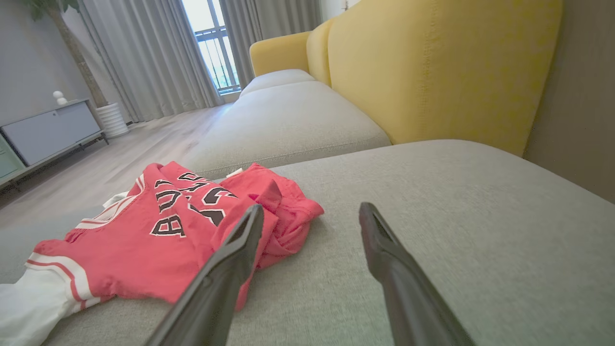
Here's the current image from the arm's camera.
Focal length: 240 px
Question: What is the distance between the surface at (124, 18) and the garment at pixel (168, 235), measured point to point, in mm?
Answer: roughly 3963 millimeters

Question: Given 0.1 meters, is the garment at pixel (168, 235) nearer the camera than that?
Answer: no

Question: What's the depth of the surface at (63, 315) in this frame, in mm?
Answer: roughly 191 millimeters

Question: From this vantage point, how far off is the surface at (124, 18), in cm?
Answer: roughly 279.2 centimeters

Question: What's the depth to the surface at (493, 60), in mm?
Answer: roughly 449 millimeters

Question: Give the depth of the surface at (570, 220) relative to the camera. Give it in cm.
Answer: roughly 21.4 centimeters

